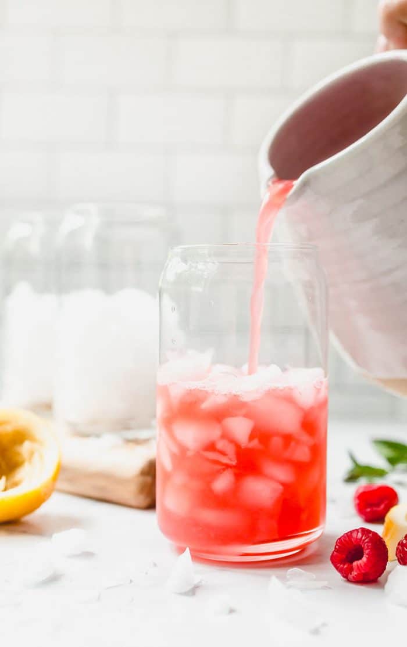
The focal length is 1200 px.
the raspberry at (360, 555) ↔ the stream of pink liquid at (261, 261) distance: 5 inches
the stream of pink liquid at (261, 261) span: 3 inches
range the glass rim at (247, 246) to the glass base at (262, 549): 5 inches
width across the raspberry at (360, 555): 1 inch
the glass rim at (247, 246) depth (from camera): 20 inches
